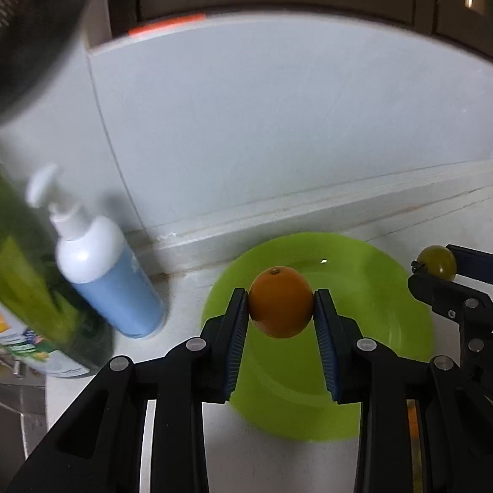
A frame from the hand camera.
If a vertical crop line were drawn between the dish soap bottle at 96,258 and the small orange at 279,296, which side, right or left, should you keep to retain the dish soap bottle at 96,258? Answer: Left
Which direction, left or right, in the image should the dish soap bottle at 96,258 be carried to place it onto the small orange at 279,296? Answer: Right
